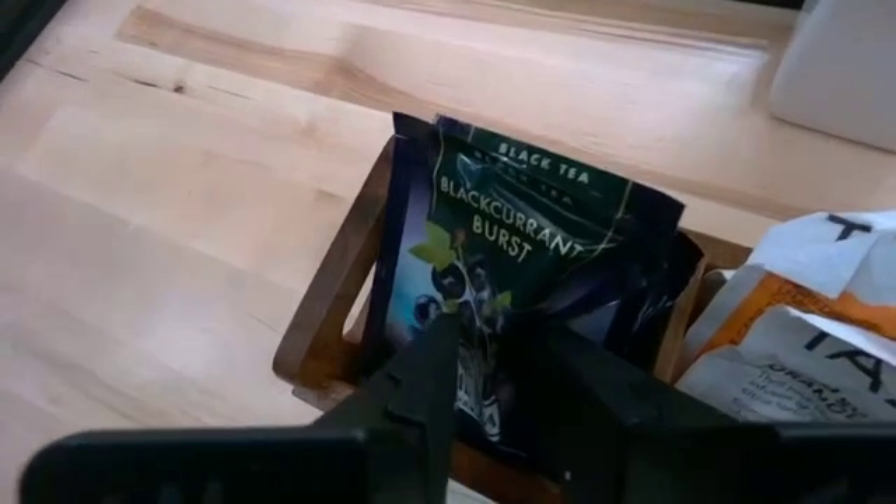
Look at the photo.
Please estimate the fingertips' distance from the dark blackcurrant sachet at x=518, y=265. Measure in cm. I'd put it at 2.2 centimeters.
